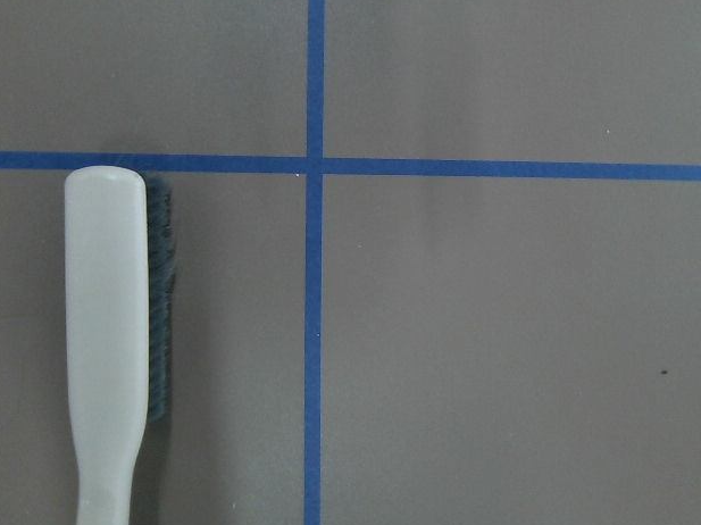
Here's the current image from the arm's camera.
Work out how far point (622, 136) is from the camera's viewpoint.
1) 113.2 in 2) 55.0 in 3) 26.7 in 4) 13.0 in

4)

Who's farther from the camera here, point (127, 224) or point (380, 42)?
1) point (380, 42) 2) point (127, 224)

1)

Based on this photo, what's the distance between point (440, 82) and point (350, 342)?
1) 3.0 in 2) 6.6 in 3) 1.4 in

2)

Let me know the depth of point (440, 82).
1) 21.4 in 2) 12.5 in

2)

